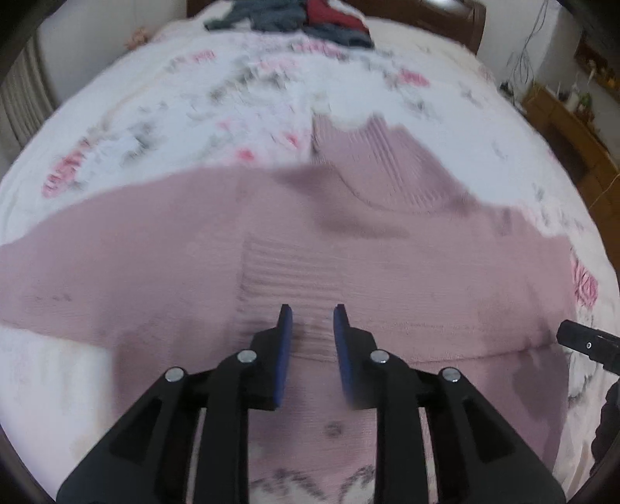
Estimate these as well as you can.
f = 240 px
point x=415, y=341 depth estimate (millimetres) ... 151
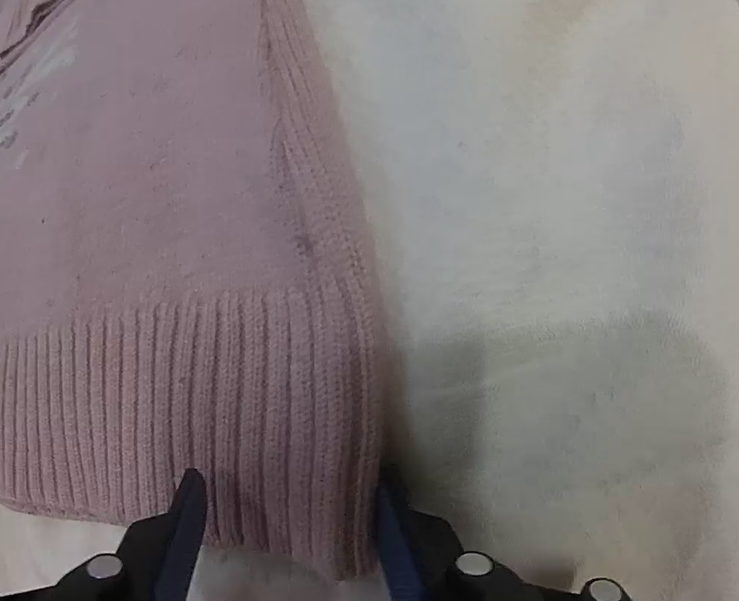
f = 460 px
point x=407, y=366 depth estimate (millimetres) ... 110
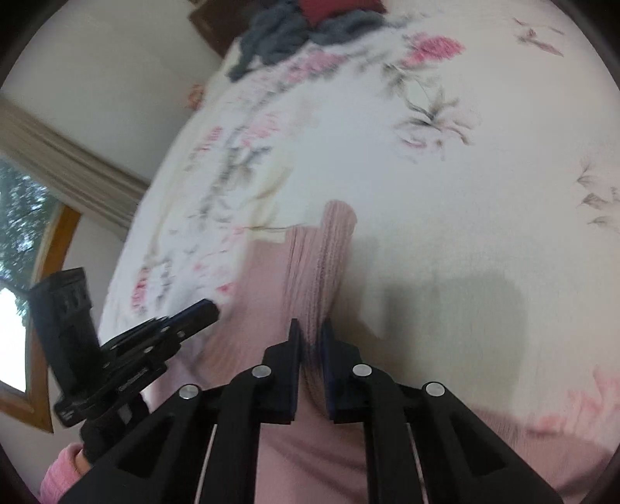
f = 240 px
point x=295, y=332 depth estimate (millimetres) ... 114
